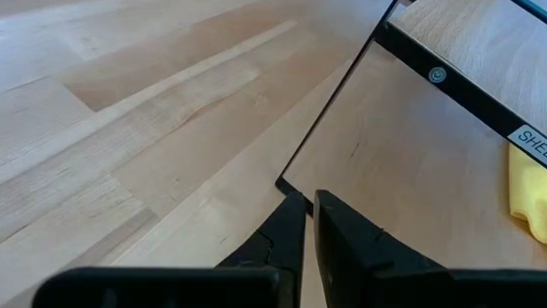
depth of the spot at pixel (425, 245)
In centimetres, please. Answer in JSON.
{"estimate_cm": 27.1}

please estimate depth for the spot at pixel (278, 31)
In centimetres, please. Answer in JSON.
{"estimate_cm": 39.1}

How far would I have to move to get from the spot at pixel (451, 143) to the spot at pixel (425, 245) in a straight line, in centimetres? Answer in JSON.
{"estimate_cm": 16.4}

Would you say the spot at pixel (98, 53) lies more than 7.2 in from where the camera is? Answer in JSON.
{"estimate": true}

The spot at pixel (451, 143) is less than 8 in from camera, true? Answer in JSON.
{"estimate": false}

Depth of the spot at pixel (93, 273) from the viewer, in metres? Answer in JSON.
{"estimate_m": 0.037}

